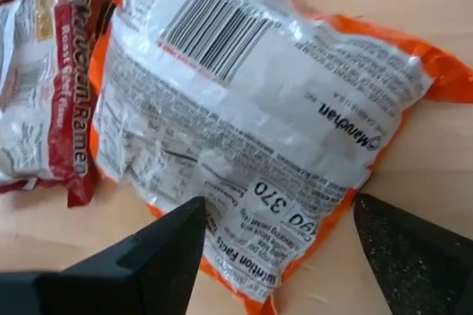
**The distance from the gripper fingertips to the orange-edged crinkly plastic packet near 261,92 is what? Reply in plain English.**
The orange-edged crinkly plastic packet near 261,92 lies roughly 0.048 m from the fingertips.

